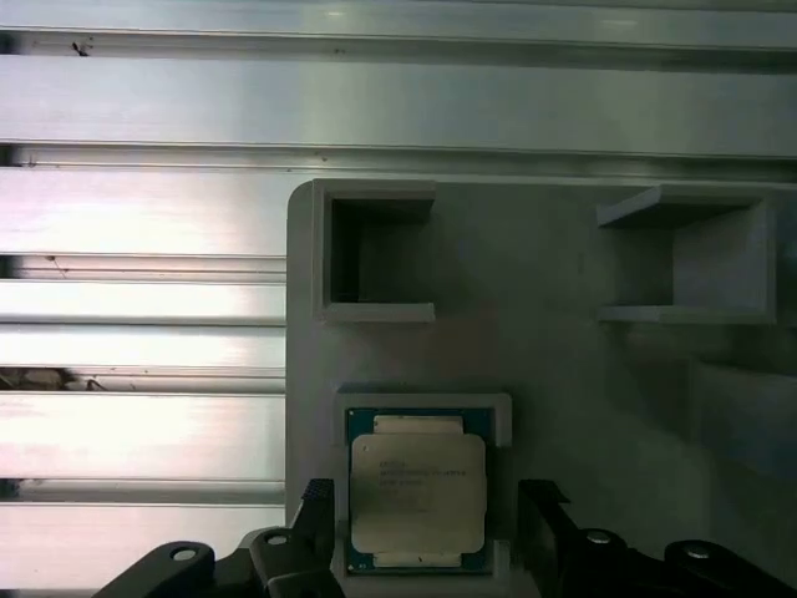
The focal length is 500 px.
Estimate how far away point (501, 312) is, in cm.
16.9
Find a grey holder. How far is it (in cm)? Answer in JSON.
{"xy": [724, 229], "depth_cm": 14.3}
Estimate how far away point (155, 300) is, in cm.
17.4
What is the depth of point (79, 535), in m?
0.17
